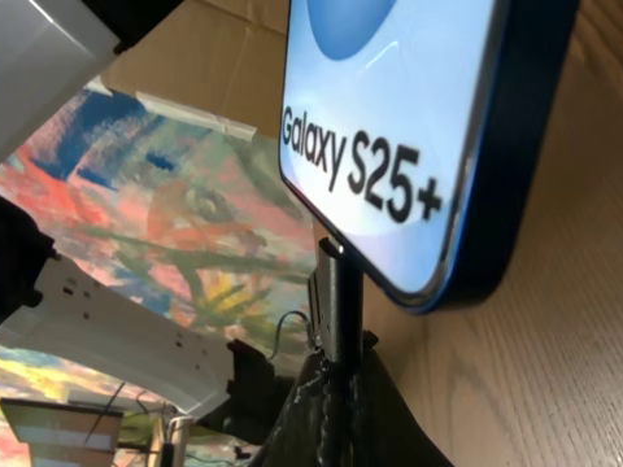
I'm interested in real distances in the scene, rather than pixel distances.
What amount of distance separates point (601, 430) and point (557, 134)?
199mm

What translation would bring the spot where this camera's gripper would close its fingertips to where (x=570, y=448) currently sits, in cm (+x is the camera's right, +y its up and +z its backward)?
(15.1, -9.5, -14.9)

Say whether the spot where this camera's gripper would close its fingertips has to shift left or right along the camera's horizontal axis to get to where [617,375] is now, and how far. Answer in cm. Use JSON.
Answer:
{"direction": "right", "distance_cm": 16.9}

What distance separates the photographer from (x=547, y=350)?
27.2cm

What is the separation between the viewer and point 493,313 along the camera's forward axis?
321mm

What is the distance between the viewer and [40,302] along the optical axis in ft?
1.058

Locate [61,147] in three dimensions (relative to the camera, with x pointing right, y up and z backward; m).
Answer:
(-0.510, 0.177, -0.880)

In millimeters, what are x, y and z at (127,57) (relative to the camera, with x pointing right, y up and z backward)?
(-315, 303, -734)

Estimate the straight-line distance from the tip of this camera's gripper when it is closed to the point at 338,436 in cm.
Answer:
2.7

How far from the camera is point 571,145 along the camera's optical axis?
0.946ft

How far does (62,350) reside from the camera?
33.9cm

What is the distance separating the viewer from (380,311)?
47.1 cm

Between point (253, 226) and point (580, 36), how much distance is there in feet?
2.884

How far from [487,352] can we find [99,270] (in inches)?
44.52

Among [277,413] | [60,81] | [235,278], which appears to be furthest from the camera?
[235,278]

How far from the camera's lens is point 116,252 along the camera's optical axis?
1.134 metres

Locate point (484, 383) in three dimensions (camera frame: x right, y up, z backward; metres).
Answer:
(0.132, -0.114, -0.315)

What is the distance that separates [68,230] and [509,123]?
119.7 cm

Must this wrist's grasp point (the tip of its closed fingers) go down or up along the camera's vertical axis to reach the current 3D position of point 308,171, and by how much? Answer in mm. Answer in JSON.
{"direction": "up", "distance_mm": 46}

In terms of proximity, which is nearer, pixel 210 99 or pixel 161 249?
pixel 210 99

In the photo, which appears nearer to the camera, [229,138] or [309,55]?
[309,55]

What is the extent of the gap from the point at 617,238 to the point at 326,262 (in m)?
0.245

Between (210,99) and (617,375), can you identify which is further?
(210,99)

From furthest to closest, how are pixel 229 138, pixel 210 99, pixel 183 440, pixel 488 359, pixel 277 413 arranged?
pixel 229 138 → pixel 210 99 → pixel 277 413 → pixel 183 440 → pixel 488 359

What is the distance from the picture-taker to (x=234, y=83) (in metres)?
0.778

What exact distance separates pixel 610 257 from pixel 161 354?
1.161ft

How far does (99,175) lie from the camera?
0.940 metres
